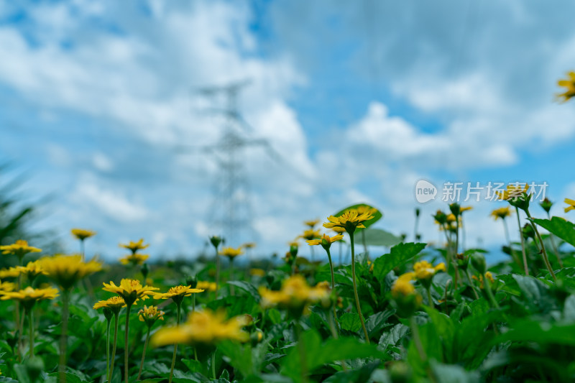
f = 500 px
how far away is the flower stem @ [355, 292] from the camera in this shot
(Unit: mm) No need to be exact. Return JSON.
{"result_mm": 243}
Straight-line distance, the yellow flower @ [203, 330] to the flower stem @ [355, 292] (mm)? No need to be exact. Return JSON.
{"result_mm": 103}
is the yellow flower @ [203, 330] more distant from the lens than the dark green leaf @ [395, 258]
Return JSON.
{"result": false}
